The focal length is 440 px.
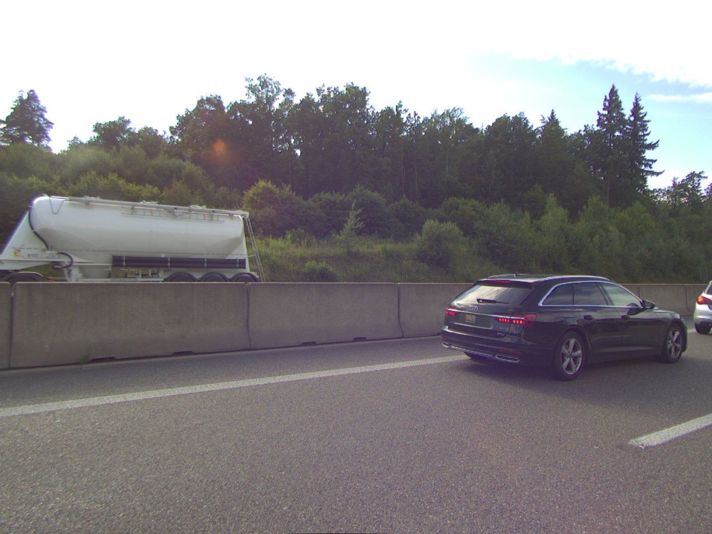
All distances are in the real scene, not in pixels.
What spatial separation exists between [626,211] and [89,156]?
77.9 m

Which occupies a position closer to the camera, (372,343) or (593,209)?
(372,343)

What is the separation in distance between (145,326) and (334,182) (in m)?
67.6

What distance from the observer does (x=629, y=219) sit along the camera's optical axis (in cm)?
6883

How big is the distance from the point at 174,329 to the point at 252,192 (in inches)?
1537

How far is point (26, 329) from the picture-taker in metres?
6.16

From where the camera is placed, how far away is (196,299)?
24.6 ft

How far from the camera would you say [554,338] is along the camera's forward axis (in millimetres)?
6001

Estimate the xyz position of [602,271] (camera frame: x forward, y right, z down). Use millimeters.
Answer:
(54288, 29856, 528)

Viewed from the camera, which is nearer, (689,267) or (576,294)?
(576,294)

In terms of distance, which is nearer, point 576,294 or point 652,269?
point 576,294

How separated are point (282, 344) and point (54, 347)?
3.61m

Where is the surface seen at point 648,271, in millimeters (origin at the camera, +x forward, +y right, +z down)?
(59450, 38706, 557)

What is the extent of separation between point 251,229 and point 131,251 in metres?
4.76

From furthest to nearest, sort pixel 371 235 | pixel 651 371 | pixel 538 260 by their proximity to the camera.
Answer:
pixel 538 260 > pixel 371 235 > pixel 651 371

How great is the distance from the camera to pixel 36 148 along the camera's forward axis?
172ft

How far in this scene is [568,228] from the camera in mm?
52910

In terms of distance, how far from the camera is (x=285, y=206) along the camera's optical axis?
42341 mm

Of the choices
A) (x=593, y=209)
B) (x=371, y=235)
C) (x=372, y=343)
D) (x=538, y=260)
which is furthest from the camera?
(x=593, y=209)

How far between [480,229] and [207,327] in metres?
42.8

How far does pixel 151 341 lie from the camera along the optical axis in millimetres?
6986

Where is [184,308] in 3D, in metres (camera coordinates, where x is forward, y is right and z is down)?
(7.37, -2.93, 0.68)

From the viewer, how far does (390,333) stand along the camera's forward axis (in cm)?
956
